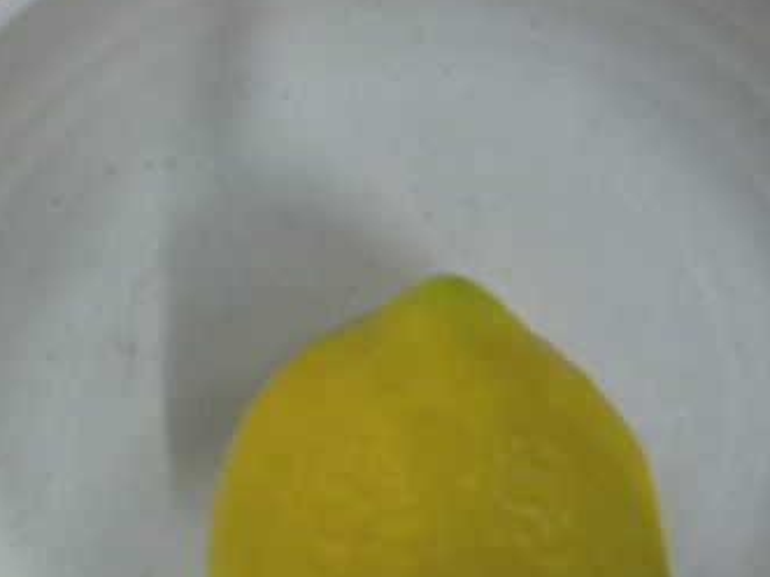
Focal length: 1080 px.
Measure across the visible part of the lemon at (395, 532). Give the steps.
Physical span ≈ 5.7 cm
Opposite edges: (210, 532), (661, 532)
Apparent span = 661 - 210 = 451 px
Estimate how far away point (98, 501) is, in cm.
17.9
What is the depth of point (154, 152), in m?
0.17
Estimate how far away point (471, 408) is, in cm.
12.8
